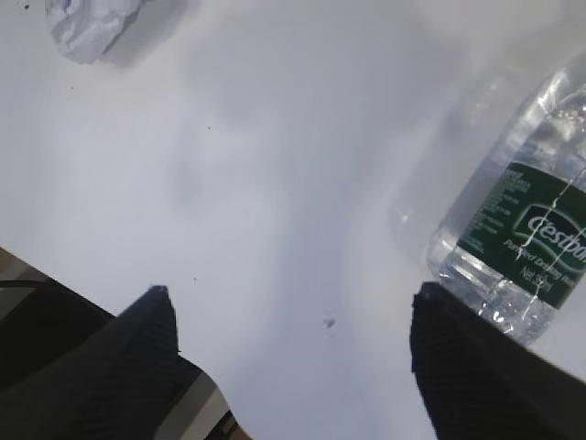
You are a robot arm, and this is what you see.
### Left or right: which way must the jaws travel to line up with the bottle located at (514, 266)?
right

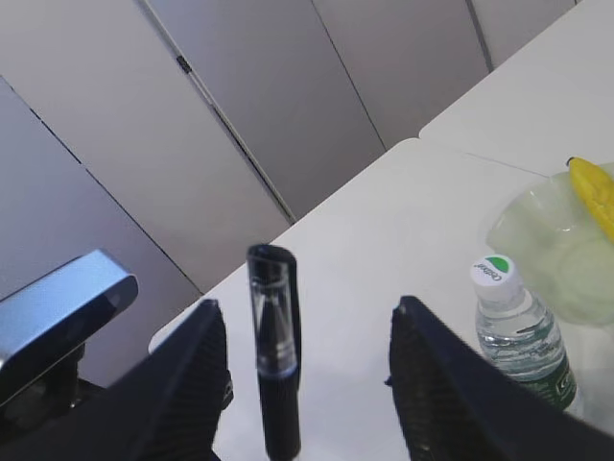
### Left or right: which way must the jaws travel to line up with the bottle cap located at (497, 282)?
right

